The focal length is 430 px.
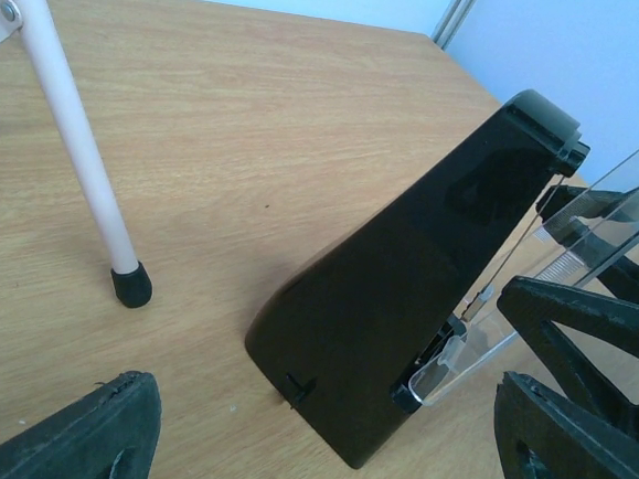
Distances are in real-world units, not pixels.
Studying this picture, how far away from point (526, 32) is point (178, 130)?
646 mm

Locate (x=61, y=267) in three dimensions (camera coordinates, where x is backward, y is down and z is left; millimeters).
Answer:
(-258, 17, 155)

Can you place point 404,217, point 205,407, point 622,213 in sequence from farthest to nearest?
point 205,407 > point 404,217 > point 622,213

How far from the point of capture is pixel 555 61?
70.2cm

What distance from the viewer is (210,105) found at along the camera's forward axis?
0.421m

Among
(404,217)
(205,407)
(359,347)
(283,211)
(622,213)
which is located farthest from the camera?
(283,211)

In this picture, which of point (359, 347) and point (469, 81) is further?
point (469, 81)

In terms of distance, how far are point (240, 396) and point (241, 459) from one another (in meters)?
0.034

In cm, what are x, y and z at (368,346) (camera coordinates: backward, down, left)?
(-20.4, 5.1, -2.3)

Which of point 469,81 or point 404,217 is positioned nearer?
point 404,217

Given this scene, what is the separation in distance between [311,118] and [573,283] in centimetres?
37.0

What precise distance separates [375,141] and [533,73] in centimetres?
41.9

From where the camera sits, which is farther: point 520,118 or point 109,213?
point 109,213

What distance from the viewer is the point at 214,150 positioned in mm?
380

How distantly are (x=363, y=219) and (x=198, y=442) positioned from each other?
0.236 meters

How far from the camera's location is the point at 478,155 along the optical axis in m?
0.151

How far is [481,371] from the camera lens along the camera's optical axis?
0.329m

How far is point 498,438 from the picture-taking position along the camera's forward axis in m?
0.093

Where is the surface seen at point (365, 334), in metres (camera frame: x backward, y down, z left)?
(-0.203, 0.045, -0.022)

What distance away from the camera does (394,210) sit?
0.172 metres

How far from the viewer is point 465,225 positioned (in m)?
0.160

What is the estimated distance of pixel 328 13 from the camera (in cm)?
68.8

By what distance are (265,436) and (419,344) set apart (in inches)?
4.27
